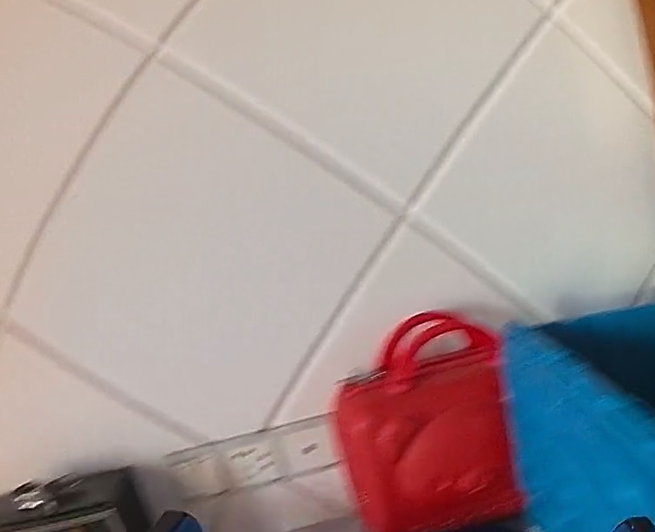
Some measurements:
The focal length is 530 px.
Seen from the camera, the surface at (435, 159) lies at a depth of 72.5 centimeters.
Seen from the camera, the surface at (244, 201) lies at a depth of 69.6 centimeters.
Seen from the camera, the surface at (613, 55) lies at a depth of 74.6 centimeters.
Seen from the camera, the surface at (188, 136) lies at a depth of 67.8 centimeters.
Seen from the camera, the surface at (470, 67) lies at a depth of 72.0 centimeters.
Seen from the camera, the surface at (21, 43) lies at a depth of 62.9 centimeters.
